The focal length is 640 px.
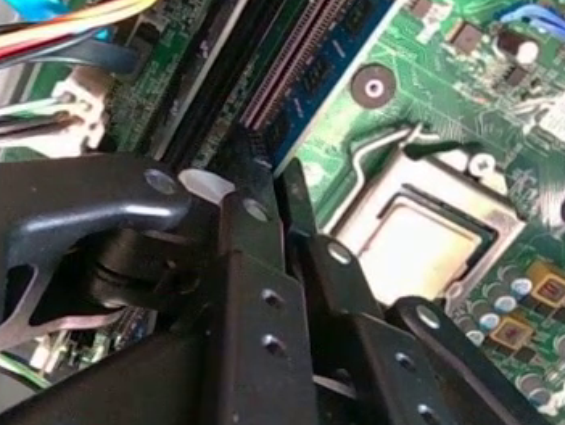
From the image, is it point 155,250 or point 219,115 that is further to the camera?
point 219,115

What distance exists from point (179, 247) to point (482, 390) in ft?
0.19

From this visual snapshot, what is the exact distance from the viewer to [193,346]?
8.9cm

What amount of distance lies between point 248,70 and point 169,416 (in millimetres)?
106

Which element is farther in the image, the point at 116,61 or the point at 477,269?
the point at 477,269

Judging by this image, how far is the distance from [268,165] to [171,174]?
1.53 inches

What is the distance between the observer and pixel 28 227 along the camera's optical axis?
8.7cm

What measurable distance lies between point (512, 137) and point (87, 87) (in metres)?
0.12

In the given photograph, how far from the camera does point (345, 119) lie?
0.18 m

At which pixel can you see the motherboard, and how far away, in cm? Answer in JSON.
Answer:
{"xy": [464, 82], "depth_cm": 17.7}

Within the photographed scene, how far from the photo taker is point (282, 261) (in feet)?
0.38

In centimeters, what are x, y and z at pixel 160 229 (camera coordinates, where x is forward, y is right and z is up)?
(11.2, -2.2, -0.3)

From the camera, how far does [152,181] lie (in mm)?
115

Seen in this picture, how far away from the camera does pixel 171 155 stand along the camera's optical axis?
0.554 feet

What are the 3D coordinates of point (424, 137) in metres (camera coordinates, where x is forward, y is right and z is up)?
(0.180, 0.038, 0.020)

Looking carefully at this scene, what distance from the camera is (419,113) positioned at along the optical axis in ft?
0.59

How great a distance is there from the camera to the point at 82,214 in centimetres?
9.7

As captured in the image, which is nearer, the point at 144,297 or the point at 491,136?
the point at 144,297
